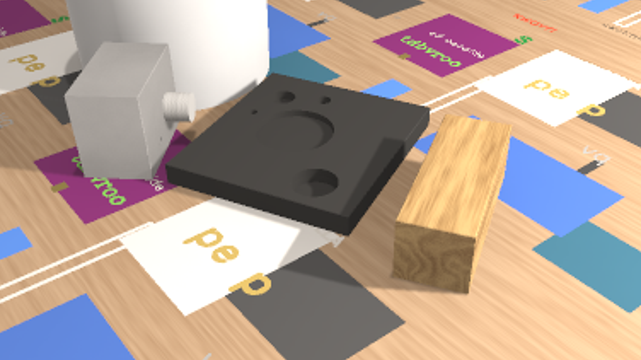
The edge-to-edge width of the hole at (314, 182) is 0.030 metres.
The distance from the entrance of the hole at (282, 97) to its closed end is 0.007 metres.
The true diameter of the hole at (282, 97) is 0.019 metres.
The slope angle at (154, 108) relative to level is 90 deg.
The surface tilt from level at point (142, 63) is 0 deg.
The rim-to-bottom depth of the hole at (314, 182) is 0.010 metres.
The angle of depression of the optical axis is 35 deg.
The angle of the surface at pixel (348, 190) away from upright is 89 deg.
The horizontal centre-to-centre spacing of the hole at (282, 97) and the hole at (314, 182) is 0.110 metres.
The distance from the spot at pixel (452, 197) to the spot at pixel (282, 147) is 0.142 metres.
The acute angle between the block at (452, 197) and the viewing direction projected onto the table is 21 deg.
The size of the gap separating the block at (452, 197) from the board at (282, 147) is 0.025 metres.
